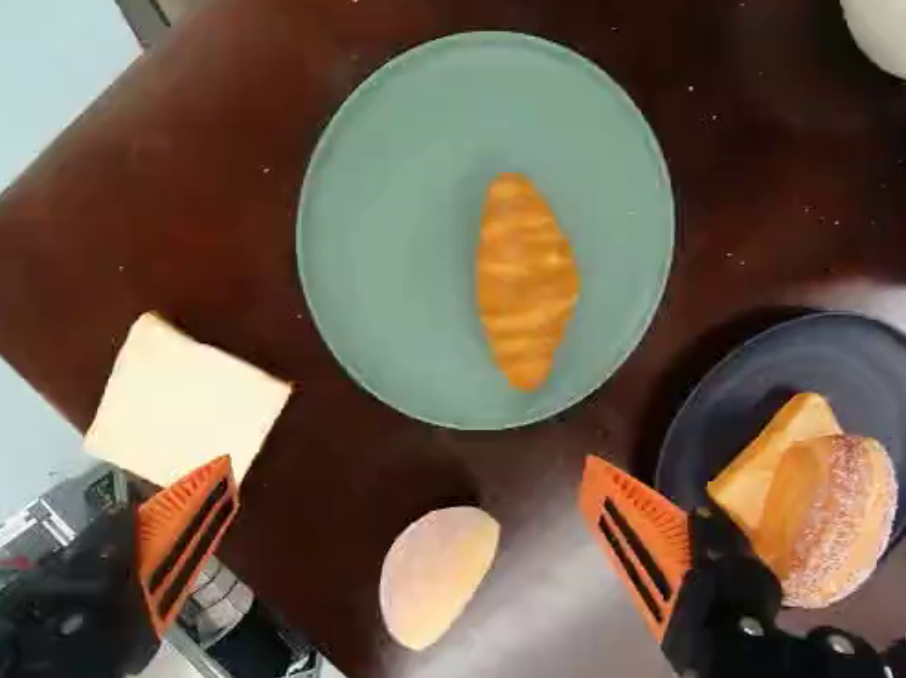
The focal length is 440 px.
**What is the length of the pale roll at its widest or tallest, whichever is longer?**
approx. 0.111 m

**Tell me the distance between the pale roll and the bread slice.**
approx. 0.213 m

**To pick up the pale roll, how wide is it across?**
approx. 0.068 m

